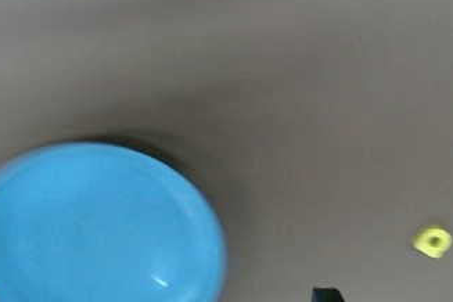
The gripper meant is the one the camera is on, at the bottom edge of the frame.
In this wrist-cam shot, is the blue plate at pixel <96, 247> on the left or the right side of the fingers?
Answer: left
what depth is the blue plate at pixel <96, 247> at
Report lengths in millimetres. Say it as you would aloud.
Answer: four hundred twenty-five millimetres
